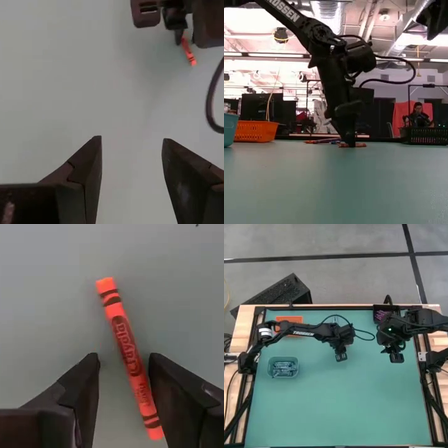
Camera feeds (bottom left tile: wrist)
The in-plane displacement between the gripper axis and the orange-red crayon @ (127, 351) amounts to 0.0 inches right and 0.3 inches up.
